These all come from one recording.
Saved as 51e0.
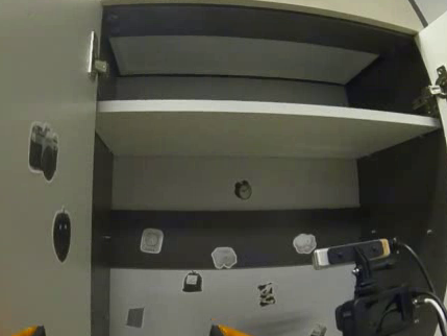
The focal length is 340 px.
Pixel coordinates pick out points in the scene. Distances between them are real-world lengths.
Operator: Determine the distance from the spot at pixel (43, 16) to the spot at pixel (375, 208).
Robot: ~22.3 in
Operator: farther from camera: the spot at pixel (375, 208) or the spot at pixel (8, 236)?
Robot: the spot at pixel (375, 208)
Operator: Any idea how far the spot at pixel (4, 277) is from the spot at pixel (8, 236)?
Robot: ~0.9 in
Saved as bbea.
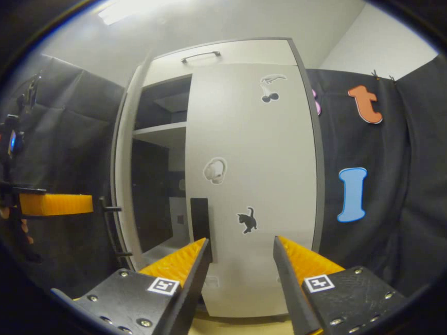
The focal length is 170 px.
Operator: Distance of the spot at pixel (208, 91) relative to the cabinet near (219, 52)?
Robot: ~7.4 in
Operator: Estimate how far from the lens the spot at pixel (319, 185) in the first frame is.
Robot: ~22.9 in
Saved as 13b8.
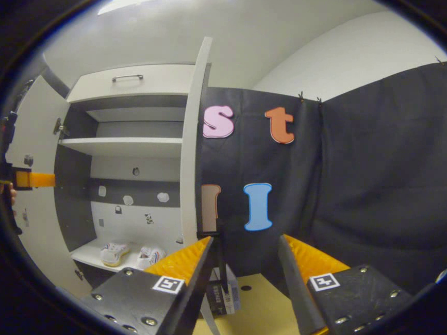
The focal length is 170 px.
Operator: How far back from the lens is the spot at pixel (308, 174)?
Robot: ~32.6 in
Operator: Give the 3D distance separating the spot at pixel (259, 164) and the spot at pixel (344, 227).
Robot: ~24.3 in
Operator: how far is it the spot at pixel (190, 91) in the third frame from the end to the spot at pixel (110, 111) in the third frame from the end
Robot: ~11.5 in
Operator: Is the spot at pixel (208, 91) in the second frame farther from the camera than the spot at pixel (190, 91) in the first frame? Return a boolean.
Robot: false
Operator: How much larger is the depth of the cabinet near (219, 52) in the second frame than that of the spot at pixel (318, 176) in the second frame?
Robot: ~3.4 in
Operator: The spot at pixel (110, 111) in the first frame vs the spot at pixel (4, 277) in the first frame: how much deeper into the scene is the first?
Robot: ~7.9 in
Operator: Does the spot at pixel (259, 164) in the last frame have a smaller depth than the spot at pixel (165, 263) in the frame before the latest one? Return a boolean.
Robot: false
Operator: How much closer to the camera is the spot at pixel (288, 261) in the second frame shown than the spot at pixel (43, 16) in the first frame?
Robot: 3.4 in
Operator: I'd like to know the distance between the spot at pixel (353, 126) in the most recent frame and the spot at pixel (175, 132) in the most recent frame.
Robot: ~34.4 in
